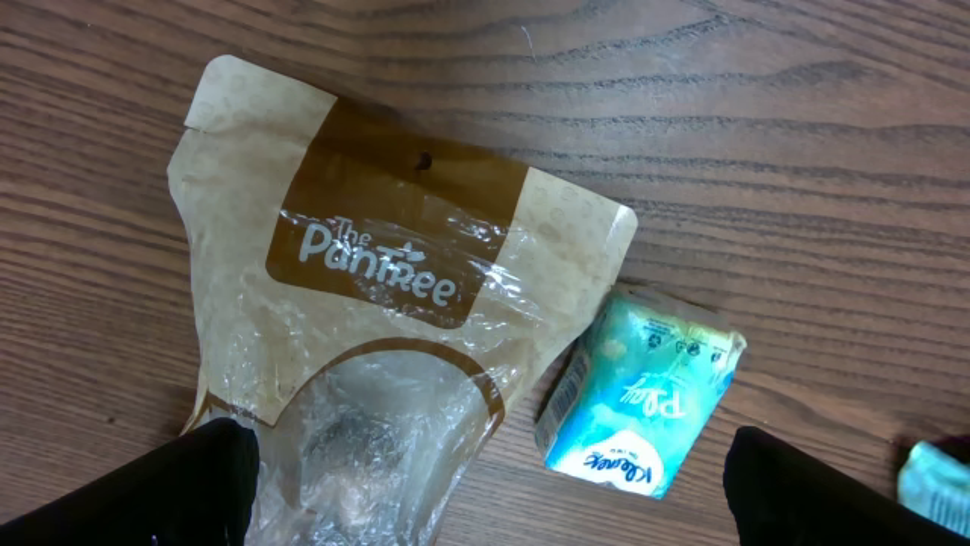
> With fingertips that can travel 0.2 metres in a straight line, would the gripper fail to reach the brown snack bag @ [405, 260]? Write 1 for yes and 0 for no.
0
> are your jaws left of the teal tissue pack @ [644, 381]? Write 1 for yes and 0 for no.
1
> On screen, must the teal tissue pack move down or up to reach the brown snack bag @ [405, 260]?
Up.
